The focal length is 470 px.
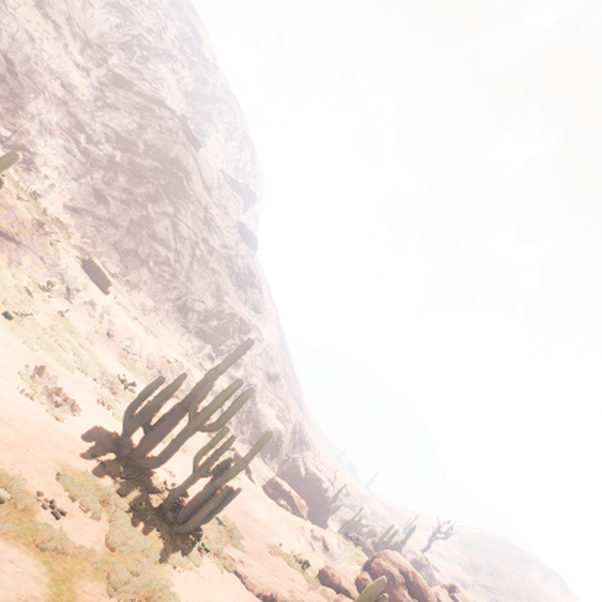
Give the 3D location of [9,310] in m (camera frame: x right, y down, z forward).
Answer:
(-10.40, 0.42, 18.78)

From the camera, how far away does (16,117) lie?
40.5 m

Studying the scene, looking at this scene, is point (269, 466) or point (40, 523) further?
point (269, 466)

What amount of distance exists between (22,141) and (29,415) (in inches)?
1313

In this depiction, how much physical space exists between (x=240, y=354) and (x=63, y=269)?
14524mm

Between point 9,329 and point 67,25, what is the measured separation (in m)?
55.1

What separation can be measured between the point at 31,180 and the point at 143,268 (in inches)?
419

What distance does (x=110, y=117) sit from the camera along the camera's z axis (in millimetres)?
53321

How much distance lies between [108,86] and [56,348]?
47.5 metres

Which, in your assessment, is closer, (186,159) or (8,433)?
(8,433)

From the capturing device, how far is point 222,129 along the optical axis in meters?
82.6

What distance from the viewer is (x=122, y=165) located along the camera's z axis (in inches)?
1952

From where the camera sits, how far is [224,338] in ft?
159

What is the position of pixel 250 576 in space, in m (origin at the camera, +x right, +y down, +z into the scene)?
(-1.53, 8.89, 15.03)

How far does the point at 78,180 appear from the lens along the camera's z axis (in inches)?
1728

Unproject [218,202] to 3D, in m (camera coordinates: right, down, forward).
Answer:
(-10.34, -12.87, 64.80)

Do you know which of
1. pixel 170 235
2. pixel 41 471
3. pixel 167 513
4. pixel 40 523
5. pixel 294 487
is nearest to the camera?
pixel 40 523

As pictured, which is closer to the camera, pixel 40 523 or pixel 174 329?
pixel 40 523

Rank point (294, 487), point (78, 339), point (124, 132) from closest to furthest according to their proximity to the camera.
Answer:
point (78, 339), point (294, 487), point (124, 132)

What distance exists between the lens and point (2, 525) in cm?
816

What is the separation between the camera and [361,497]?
2480 inches

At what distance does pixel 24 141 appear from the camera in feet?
130

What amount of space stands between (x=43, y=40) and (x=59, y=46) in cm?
468
